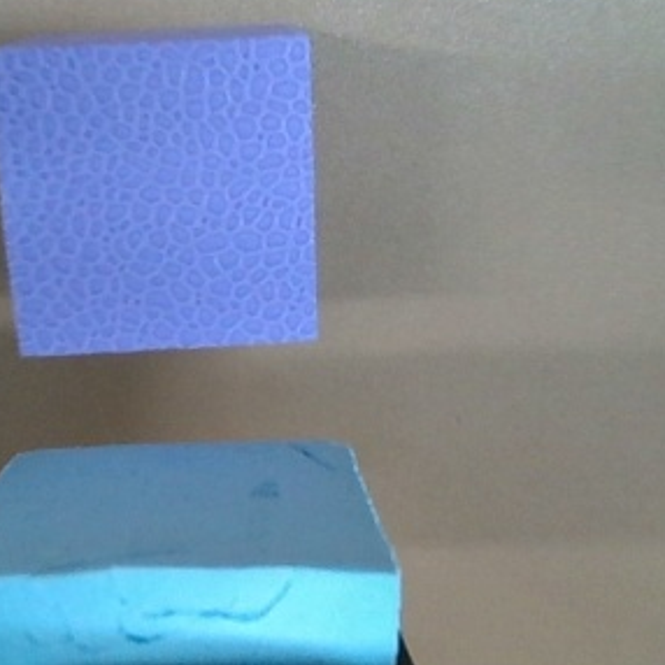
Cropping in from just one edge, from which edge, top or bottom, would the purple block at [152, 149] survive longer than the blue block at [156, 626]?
bottom
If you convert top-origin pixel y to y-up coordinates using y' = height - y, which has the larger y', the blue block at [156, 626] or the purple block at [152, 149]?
the purple block
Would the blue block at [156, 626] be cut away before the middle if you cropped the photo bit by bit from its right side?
no
